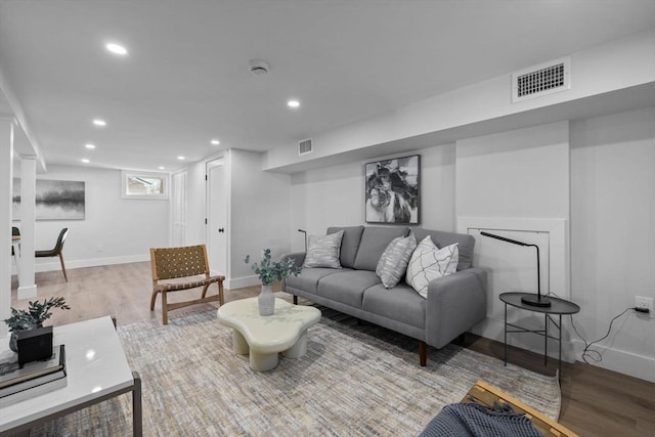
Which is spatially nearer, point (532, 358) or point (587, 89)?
point (587, 89)

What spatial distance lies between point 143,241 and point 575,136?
319 inches

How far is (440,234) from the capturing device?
111 inches

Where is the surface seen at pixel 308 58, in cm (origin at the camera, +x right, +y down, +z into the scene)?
(-13, -108, 201)

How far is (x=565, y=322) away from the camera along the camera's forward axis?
2.38m

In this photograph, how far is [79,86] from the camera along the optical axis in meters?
2.40

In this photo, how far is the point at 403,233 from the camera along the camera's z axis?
3.15 meters

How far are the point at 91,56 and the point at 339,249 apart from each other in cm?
279

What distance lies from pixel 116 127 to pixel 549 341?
4943 mm

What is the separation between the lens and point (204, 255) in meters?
3.76

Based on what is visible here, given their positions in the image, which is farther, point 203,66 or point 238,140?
point 238,140

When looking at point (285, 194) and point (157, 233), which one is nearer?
point (285, 194)

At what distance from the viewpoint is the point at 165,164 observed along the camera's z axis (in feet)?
20.2

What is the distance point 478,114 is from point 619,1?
96cm

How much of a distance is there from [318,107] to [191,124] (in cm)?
157

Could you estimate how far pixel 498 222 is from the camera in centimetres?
267

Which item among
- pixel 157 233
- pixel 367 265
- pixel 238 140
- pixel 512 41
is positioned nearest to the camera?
pixel 512 41

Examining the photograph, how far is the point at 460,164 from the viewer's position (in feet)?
9.65

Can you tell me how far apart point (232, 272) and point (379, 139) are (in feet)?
9.81

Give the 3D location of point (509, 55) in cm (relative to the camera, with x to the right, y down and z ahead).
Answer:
(121, -108, 197)

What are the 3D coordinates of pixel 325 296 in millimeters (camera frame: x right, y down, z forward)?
(-15, 774, 2953)

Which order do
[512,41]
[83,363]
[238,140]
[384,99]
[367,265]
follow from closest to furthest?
[83,363] < [512,41] < [384,99] < [367,265] < [238,140]

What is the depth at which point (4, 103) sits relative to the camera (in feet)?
7.70
